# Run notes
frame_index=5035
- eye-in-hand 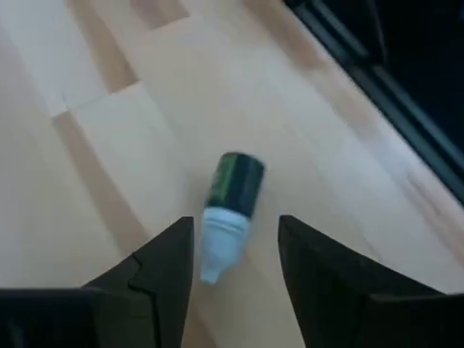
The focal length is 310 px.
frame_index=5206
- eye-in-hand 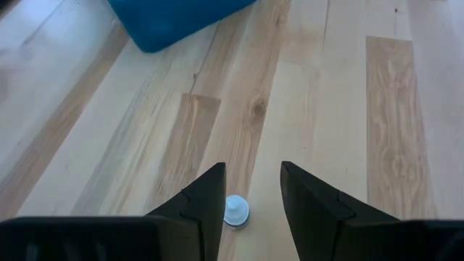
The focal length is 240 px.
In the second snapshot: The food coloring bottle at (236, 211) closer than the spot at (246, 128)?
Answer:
Yes
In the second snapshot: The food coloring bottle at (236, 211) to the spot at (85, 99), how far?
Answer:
19.2 cm
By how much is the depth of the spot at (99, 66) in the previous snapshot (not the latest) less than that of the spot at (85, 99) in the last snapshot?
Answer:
8.8 cm
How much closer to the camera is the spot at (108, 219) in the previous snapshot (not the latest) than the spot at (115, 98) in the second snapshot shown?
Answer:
11.1 cm
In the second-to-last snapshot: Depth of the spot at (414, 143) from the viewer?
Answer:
16.3 cm
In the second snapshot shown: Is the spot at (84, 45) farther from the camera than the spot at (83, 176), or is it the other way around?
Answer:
The spot at (84, 45)
